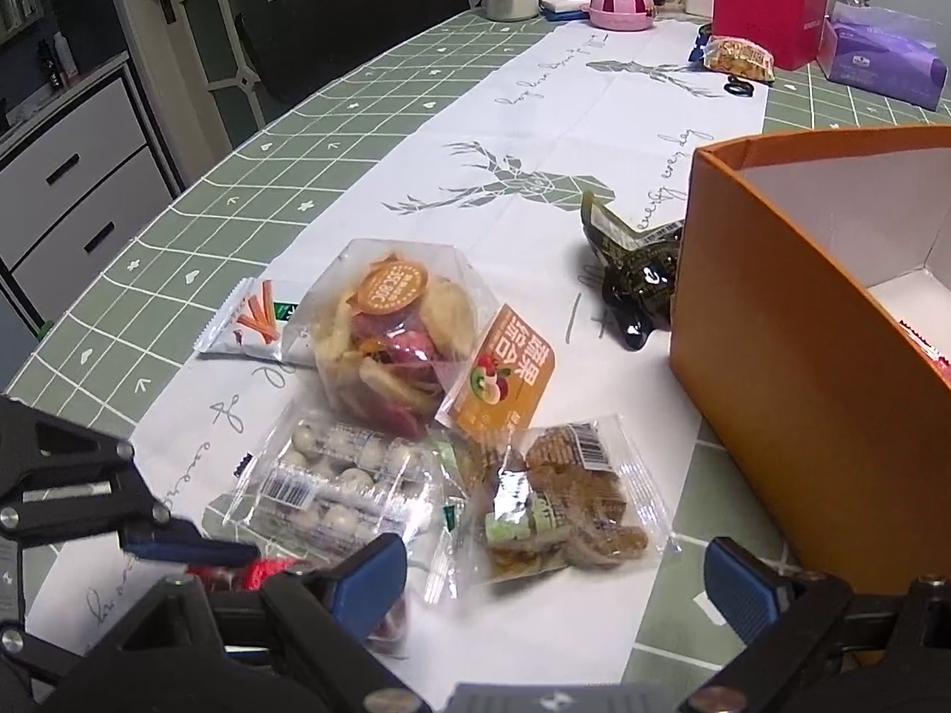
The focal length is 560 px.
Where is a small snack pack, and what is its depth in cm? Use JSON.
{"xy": [395, 318], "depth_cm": 20.8}
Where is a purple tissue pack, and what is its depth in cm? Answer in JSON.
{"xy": [880, 51], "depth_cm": 45.5}
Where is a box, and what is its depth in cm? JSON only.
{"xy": [769, 11], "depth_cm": 48.2}
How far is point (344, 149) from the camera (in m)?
0.427
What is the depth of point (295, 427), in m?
0.236
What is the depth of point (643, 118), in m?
0.425
